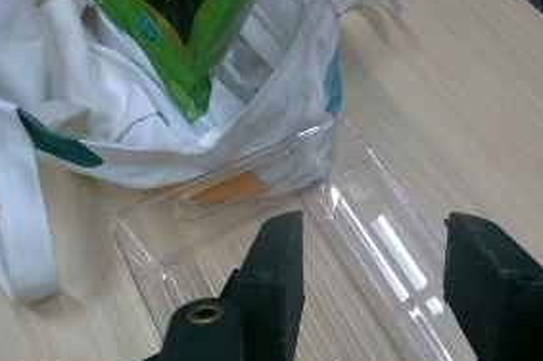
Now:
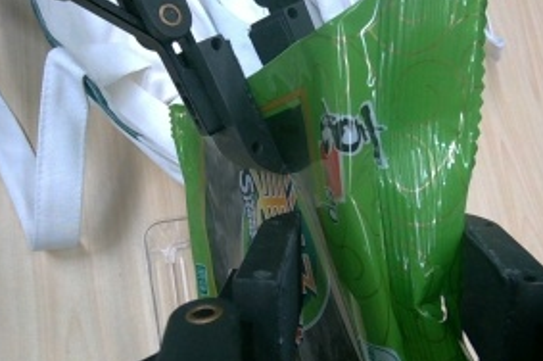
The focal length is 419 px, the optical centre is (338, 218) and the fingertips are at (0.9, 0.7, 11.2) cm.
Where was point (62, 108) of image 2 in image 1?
[8, 152]
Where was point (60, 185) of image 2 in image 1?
[24, 223]
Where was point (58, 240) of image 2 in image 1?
[39, 284]
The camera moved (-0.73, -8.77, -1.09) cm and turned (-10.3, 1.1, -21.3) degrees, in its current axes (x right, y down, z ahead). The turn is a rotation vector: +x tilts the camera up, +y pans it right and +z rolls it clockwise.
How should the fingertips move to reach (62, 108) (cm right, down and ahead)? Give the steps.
Same point in image 1: (8, 152)
Lens distortion: small
Without the rotation = (8, 152) rotated by (10.3, -1.1, 21.3) degrees = (35, -59)
Parallax in y = -59 - 108 = -167 px
Pixels from centre = -59 - 218 = -277 px
Depth = (focal length * move down - pixels from centre * move ahead) / parallax = (419 * (-8.77) - (-277) * (-1.09)) / (-167) = (-3674.63 - 301.93) / (-167) = -3976.56 / (-167) = 23.8 cm
Right of the camera ≈ -15.9 cm
Down from the camera ≈ -6.3 cm
Offset = (right, down, depth) - fingertips = (-15.9, -6.3, 23.8) - (0.9, 0.7, 11.2) = (-16.8, -7.0, 12.6) cm
If I closed now, would that point be between the fingertips? no
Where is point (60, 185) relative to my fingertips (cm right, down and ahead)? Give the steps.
Same point in image 1: (24, 223)
Lens distortion: small
Without the rotation = (24, 223) rotated by (10.3, -1.1, 21.3) degrees = (34, 25)
Parallax in y = 25 - 185 = -160 px
Pixels from centre = 25 - 218 = -193 px
Depth = (focal length * move down - pixels from centre * move ahead) / parallax = (419 * (-8.77) - (-193) * (-1.09)) / (-160) = (-3674.63 - 210.37) / (-160) = -3885 / (-160) = 24.3 cm
Right of the camera ≈ -16.4 cm
Down from the camera ≈ -1.9 cm
Offset = (right, down, depth) - fingertips = (-16.4, -1.9, 24.3) - (0.9, 0.7, 11.2) = (-17.3, -2.6, 13.1) cm
If I closed now, would that point be between the fingertips? no
